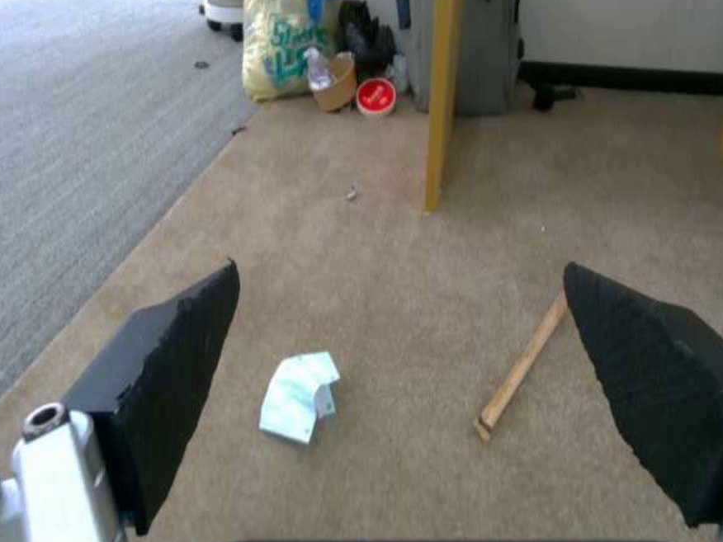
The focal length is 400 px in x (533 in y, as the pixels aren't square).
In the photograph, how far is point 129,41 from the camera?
1740 mm

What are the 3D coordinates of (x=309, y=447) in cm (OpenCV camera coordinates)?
(-6.9, 17.4, 52.4)

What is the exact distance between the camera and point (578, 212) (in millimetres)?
825

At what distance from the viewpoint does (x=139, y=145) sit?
1109 mm

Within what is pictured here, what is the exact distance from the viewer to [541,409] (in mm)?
542

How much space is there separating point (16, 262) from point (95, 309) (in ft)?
0.81

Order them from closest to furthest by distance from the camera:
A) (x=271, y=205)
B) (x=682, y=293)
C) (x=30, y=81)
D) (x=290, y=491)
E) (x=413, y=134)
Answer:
(x=290, y=491) → (x=682, y=293) → (x=271, y=205) → (x=413, y=134) → (x=30, y=81)

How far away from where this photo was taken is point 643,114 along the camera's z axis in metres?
1.10

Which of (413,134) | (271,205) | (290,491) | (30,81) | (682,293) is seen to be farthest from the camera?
(30,81)

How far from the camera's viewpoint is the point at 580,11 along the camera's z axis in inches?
45.09

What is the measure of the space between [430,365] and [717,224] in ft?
2.15

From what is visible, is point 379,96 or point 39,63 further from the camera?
point 39,63

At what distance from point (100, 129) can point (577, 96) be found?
4.632ft

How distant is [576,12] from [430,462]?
1125mm

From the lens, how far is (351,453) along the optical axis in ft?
1.69

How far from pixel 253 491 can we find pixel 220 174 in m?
0.65

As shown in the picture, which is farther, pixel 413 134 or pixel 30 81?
pixel 30 81

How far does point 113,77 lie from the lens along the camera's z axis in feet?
4.80

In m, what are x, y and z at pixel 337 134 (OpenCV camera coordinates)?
(-0.066, -0.276, 1.092)

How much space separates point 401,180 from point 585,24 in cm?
71.9

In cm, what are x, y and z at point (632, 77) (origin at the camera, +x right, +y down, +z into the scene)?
(81.4, -43.7, 117.9)

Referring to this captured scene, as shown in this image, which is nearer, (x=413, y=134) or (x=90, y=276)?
(x=90, y=276)

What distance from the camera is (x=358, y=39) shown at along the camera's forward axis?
1.18 meters
